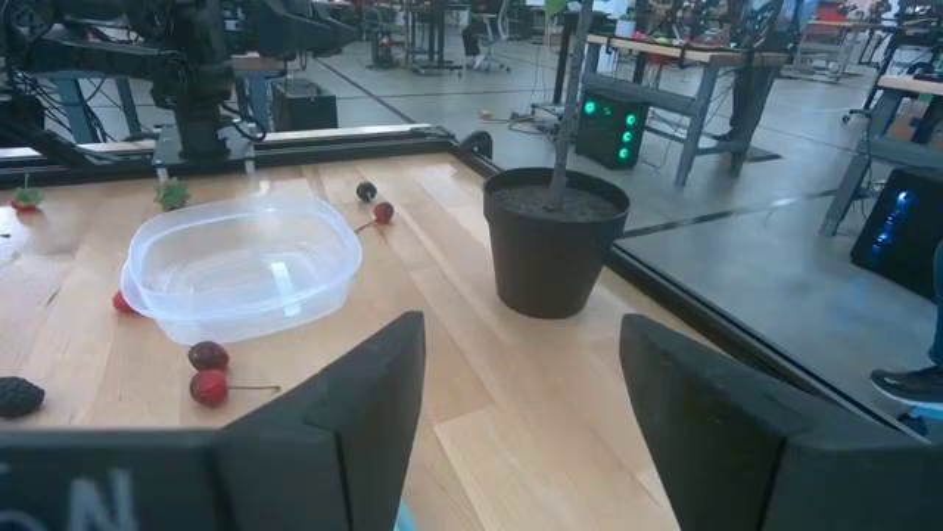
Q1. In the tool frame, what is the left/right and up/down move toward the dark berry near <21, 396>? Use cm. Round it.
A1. The planar move that aligns the end effector with the dark berry near <21, 396> is 28cm left and 11cm down.

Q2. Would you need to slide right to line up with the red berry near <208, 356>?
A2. Nope

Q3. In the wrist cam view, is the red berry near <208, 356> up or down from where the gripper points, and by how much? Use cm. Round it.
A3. The up/down offset of the red berry near <208, 356> from the tool axis, in the end effector's frame, is 11cm down.

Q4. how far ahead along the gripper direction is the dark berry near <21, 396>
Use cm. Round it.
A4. In the gripper's forward direction, the gap from the tips to the dark berry near <21, 396> measures 14cm.

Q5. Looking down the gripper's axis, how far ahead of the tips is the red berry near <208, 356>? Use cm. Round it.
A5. The fingertips would draw level with the red berry near <208, 356> after a forward move of 18cm.

